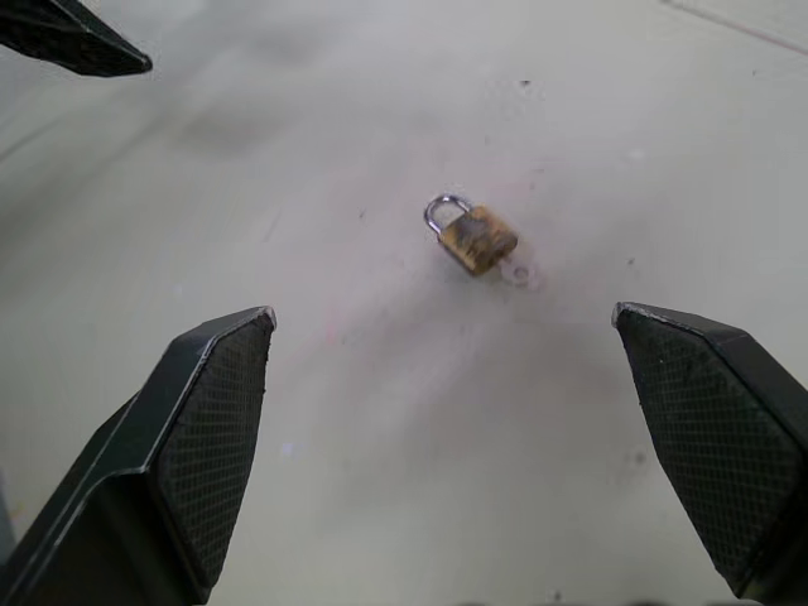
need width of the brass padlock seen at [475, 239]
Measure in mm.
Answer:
Best guess: 23 mm.
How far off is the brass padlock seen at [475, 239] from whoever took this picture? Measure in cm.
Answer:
Roughly 19 cm from the viewpoint.
